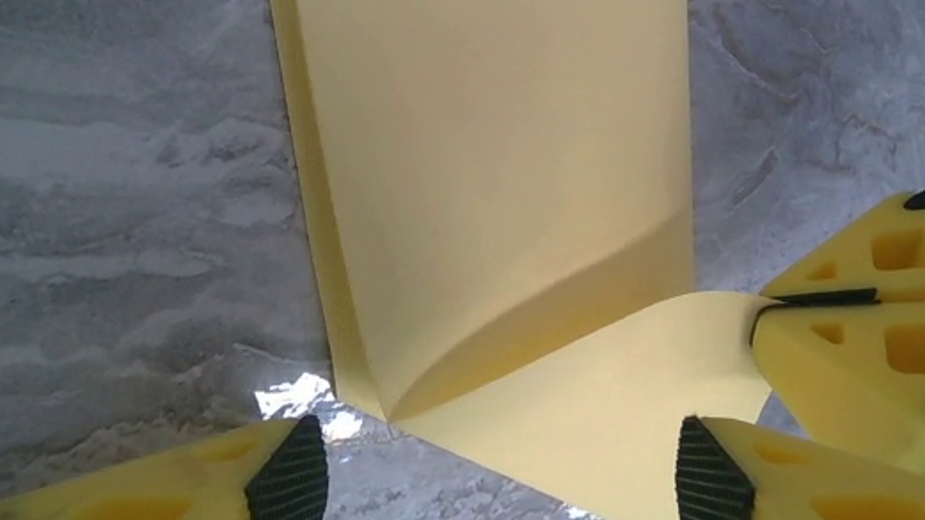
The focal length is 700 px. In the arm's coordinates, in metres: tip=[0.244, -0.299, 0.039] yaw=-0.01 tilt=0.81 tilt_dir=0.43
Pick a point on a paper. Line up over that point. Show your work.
Paper: at (483, 70)
Where the gripper would land: (386, 395)
Offset right in the picture ≈ 0.019 m
Offset up in the picture ≈ 0.052 m
Picture right, in the arm's axes = (cos(yaw), sin(yaw)) = (cos(-0.01), sin(-0.01)) = (1.000, -0.010)
Picture up, in the arm's axes = (-sin(yaw), cos(yaw)) = (0.010, 1.000)
Move = offset right × picture right + offset up × picture up = 0.019 × (1.000, -0.010) + 0.052 × (0.010, 1.000) = (0.020, 0.052) m
Target = tip + move = (0.244, -0.299) + (0.020, 0.052) = (0.264, -0.247) m
Length of the move = √(0.020² + 0.052²) = 0.056 m
Lined up to begin with (within 0.02 m)? 0.056 ≥ 0.02, so no
